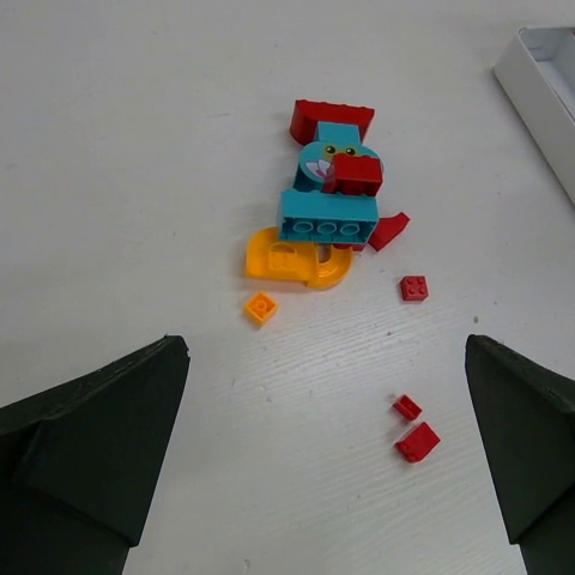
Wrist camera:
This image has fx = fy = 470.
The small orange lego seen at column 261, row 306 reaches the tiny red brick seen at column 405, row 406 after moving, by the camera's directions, 9.3cm right, 6.5cm down and 0.1cm back.
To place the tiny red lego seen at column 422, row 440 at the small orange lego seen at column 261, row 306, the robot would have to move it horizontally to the left in the image.
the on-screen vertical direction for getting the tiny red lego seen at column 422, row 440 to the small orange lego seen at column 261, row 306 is up
